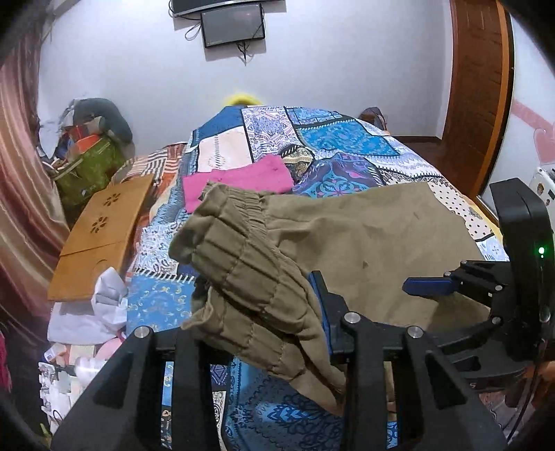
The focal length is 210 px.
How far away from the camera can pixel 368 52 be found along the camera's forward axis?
3.915 feet

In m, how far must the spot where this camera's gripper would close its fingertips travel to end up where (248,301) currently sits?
0.06

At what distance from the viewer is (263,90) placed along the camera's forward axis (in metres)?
1.33

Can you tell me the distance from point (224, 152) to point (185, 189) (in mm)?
180

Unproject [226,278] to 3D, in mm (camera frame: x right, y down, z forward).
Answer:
(-19, 19, 72)

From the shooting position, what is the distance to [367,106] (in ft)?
5.08

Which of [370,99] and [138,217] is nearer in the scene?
[138,217]

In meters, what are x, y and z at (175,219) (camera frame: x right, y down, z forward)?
(-0.220, -0.010, 0.415)

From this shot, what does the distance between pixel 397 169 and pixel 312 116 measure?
17.54 inches

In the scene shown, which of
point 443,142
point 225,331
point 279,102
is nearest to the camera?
point 225,331

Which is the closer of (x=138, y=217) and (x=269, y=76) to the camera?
(x=138, y=217)

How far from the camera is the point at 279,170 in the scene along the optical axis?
1.697ft

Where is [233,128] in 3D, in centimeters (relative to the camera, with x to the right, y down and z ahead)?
(-15.6, -33.0, 67.4)

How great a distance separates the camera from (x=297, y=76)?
130.2 cm

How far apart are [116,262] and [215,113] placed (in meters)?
1.33

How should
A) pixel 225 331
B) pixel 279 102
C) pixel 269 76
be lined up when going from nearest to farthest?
pixel 225 331, pixel 269 76, pixel 279 102

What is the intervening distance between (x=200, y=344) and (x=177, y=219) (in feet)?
1.33

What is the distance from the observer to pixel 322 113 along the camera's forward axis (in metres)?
0.74

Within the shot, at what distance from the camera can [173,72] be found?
1.07m

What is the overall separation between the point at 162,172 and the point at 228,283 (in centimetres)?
92.6

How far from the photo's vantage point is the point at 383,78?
1.37m

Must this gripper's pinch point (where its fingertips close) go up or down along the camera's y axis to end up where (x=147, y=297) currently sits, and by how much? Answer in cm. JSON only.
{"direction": "down", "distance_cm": 8.1}

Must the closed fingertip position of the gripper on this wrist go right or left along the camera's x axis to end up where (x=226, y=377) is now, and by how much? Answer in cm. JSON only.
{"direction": "left", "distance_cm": 5.7}

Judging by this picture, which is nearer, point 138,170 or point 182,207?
point 182,207

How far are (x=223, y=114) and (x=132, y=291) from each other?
71.9cm

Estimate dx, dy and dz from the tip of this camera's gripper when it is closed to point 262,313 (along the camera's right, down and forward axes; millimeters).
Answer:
(-6, -1, -54)

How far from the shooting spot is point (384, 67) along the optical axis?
4.246 feet
